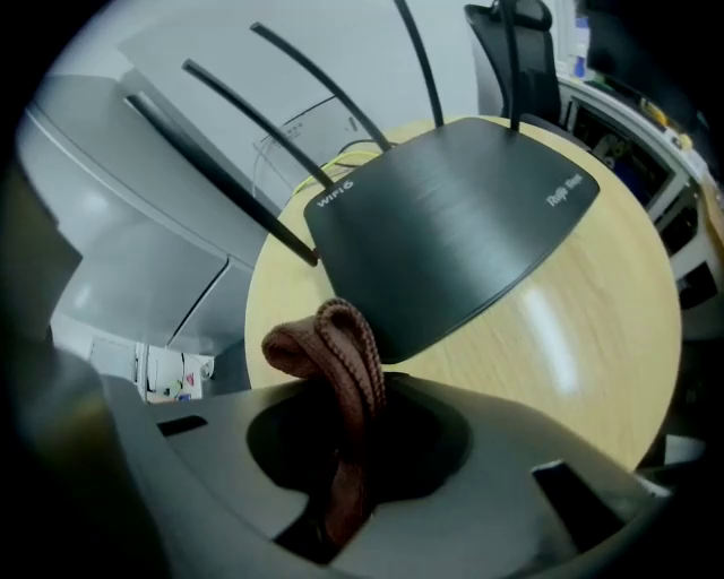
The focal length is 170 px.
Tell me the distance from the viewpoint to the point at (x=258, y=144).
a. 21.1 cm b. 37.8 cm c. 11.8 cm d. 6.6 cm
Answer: b.
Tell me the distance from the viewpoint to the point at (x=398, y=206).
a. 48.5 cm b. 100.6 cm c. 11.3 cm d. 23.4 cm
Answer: c.
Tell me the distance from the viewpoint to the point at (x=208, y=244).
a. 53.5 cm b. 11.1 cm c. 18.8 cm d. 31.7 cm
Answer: d.
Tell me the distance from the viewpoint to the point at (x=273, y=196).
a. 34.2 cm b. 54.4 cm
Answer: b.
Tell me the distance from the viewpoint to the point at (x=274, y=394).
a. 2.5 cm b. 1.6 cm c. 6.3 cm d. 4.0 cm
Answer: c.
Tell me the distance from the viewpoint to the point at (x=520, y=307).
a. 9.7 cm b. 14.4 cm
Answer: a.
